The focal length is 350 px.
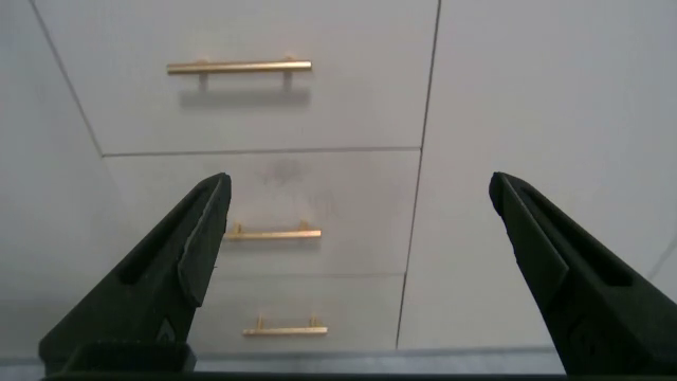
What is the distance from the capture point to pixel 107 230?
0.484 m

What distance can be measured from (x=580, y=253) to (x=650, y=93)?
17.70 inches

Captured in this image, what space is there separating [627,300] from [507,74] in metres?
0.362

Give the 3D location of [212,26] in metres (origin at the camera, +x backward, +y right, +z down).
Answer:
(-0.334, -0.122, -0.158)

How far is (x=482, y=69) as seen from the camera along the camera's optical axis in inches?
14.64

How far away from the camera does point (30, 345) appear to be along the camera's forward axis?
0.679 metres

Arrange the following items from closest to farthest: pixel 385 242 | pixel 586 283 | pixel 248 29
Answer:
pixel 586 283, pixel 248 29, pixel 385 242

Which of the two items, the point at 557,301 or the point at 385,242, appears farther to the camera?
the point at 385,242

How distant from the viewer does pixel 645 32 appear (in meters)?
0.357

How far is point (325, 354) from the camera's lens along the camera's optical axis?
716 millimetres

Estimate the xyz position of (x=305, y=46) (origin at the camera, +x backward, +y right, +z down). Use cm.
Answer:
(-34.9, -3.3, -14.5)

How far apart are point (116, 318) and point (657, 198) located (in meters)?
0.657

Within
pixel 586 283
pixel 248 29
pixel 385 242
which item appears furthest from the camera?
pixel 385 242

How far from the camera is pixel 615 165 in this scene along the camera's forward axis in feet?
1.498

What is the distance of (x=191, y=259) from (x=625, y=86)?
19.35 inches

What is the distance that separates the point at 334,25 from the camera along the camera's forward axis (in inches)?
13.34

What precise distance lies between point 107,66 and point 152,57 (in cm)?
4.8

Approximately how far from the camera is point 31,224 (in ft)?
1.560

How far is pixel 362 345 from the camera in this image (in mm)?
705

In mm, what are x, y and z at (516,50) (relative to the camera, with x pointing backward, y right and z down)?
(-361, 187, -146)

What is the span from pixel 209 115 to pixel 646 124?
0.524m

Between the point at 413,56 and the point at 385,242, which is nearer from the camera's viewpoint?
the point at 413,56

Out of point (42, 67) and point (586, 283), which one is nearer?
point (586, 283)
